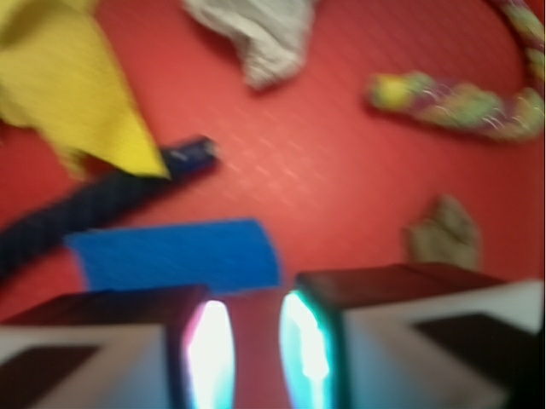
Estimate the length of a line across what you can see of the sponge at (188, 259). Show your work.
True span: about 7.1 cm
Opposite edges: (82, 267), (276, 253)
Span in the image = sqrt((276 - 82)^2 + (267 - 253)^2) = 195 px
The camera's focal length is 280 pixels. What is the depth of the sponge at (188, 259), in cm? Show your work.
Depth = focal length * true span / span in the image = 280 * 7.1 / 195 = 10.2 cm
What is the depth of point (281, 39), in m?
0.112
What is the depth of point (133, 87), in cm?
11.8
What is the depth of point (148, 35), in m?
0.118
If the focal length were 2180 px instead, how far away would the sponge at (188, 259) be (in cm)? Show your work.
Depth = focal length * true span / span in the image = 2180 * 7.1 / 195 = 79.4 cm
